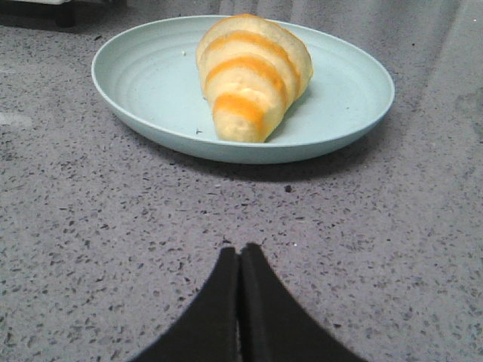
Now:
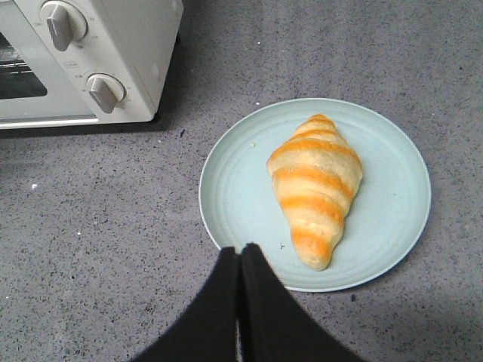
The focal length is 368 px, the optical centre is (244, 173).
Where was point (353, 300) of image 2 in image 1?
[288, 191]
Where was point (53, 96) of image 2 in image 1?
out of view
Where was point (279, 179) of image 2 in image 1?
[209, 51]
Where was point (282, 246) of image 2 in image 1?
[199, 132]
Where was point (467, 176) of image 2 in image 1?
[428, 108]
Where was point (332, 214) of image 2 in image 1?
[273, 80]
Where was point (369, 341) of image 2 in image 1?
[307, 234]
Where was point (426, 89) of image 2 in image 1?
[381, 51]
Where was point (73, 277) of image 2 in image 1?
out of view
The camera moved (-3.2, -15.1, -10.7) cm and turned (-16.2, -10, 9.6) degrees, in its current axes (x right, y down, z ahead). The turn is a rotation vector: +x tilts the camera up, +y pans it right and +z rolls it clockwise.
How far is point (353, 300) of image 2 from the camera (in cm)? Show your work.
Same point in image 1: (288, 191)
Lens distortion: small
Without the rotation = (288, 191) rotated by (16.2, 10, -9.6) degrees = (351, 70)
Disparity in y = 70 - 300 = -230 px
Pixels from centre = 70 - 173 = -103 px
Depth = (focal length · move down - pixels from centre · move ahead) / disparity = (368 · (-15.1) - (-103) · (-10.7)) / (-230) = (-5556.8 - 1102.1) / (-230) = -6658.9 / (-230) = 29.0 cm
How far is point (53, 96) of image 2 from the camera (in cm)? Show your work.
Same point in image 1: out of view, so can't triangulate
Estimated depth ≈ 38.5 cm
